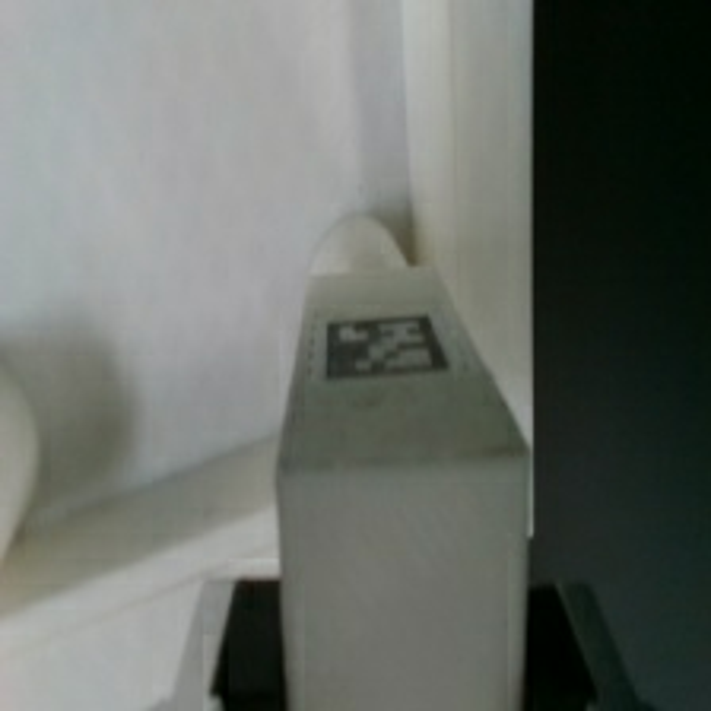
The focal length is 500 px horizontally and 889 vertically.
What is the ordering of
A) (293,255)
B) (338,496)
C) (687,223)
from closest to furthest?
(338,496), (293,255), (687,223)

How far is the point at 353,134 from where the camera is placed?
14.6cm

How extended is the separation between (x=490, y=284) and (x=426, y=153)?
2.6cm

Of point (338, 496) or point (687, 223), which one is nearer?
point (338, 496)

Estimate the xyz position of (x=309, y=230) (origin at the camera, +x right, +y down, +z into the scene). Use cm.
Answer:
(-1.5, -2.0, 14.9)

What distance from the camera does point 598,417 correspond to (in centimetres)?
18.1

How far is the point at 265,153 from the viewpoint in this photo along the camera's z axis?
14.3 centimetres

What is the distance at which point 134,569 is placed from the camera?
13.4 cm

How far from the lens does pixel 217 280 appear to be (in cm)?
14.8

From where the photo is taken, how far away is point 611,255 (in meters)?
0.170

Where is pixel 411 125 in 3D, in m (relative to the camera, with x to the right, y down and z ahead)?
(0.014, -0.036, 0.144)

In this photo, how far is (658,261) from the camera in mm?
173

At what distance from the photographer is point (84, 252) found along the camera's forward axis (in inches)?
5.52

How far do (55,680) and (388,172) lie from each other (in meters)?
0.122

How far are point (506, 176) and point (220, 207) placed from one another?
79 mm

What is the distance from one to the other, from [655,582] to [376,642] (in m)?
0.181

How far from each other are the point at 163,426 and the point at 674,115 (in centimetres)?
17.2

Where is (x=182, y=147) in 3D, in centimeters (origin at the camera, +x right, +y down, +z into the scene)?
(-4.9, -3.1, 13.9)

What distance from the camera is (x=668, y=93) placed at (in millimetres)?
162

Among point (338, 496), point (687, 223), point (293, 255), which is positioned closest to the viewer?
point (338, 496)

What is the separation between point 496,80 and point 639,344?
0.092 m

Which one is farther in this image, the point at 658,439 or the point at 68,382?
the point at 658,439
